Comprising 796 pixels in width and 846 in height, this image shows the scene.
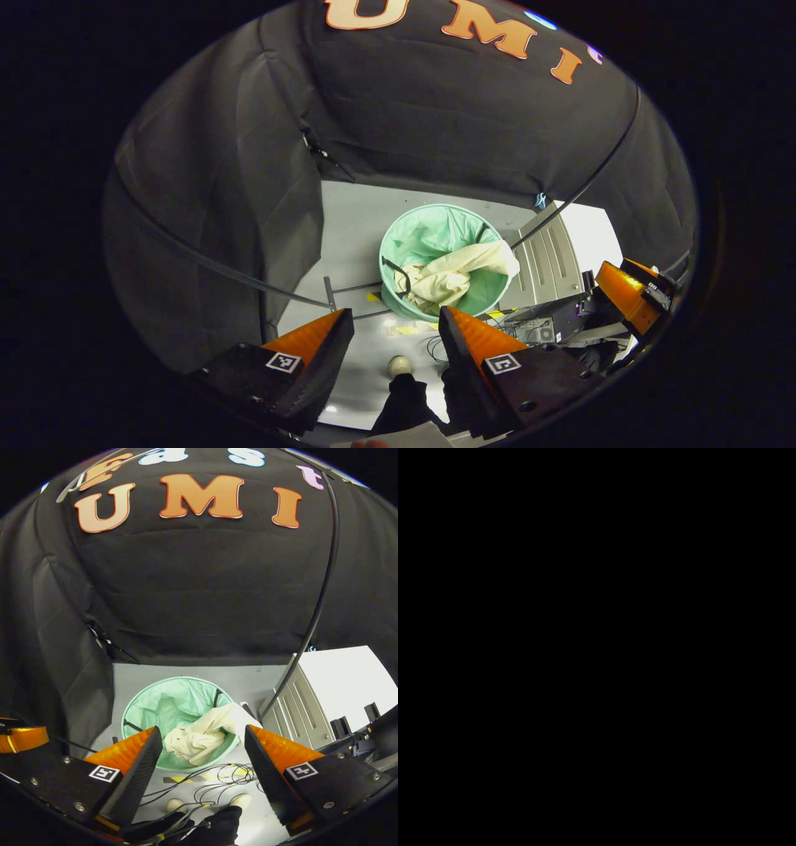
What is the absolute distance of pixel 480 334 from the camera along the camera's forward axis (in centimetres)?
9.6

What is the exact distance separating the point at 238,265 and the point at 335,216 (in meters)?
0.708

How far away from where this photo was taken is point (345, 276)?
3.415 feet

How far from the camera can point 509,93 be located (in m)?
0.586

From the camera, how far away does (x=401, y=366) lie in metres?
0.699

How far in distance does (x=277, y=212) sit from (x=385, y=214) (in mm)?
652

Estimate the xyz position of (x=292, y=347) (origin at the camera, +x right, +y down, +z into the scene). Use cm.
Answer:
(-5.9, 7.7, 8.0)

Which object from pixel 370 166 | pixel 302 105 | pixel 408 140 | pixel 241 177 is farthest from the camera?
pixel 370 166

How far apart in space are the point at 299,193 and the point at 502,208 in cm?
138.3

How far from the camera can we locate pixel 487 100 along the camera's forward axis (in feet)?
2.161

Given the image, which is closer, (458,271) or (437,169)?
(458,271)

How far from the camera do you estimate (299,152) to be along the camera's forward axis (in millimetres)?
865

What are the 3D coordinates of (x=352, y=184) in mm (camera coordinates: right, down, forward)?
(-316, -322, 1313)

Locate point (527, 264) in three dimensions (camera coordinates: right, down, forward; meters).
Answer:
(0.606, 0.201, 0.779)

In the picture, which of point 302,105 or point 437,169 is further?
point 437,169

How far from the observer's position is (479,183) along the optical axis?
1.224 meters

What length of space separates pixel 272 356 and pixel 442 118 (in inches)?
39.82

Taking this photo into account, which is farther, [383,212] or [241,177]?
[383,212]

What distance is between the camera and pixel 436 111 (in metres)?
0.756

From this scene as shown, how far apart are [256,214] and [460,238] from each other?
2.858 feet

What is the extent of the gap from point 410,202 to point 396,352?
1030 millimetres

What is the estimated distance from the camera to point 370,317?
88.7cm

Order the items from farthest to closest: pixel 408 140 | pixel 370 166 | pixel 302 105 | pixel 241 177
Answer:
pixel 370 166, pixel 408 140, pixel 302 105, pixel 241 177
